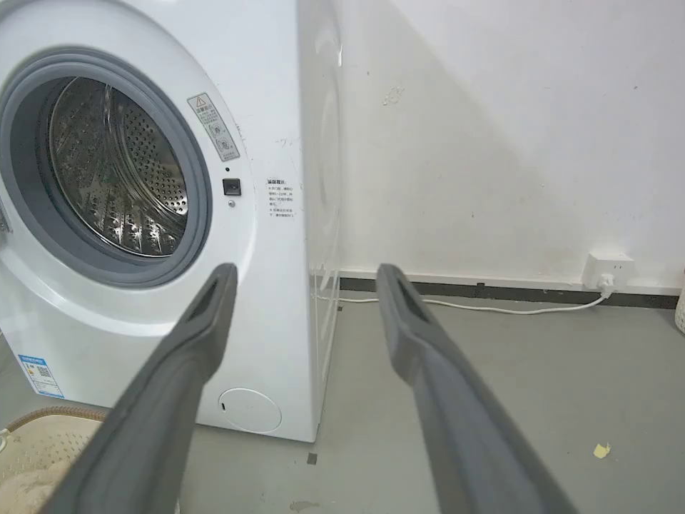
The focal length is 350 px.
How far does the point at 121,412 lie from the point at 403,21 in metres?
0.910

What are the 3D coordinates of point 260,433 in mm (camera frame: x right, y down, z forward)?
(-148, 318, 617)

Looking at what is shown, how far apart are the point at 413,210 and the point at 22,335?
91.2 cm

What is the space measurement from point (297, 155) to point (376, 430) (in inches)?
21.10

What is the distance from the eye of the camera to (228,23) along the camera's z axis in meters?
0.331

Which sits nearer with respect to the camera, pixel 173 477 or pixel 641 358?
pixel 173 477

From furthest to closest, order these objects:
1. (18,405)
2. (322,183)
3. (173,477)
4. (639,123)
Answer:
(639,123) → (18,405) → (322,183) → (173,477)

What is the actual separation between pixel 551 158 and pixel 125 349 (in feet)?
3.249

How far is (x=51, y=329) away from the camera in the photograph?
558 mm

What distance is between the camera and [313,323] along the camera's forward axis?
50.4cm

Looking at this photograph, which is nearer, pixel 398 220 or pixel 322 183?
pixel 322 183

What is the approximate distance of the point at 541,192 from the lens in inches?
35.77

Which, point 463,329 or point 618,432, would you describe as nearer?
point 618,432

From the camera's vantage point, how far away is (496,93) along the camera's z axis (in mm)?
819

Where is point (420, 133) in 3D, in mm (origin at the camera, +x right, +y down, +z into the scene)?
(186, -297, 872)

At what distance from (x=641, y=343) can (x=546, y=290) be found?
0.226 m

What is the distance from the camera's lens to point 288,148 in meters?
0.382

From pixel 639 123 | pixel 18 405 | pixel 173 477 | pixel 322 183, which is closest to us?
pixel 173 477

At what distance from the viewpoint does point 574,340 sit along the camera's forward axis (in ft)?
2.954

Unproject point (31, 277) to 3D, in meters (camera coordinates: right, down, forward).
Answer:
(-0.525, 0.035, 0.525)

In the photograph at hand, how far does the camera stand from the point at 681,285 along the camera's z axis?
3.207 feet

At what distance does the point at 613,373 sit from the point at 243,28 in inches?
37.40

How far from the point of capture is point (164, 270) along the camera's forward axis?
499mm
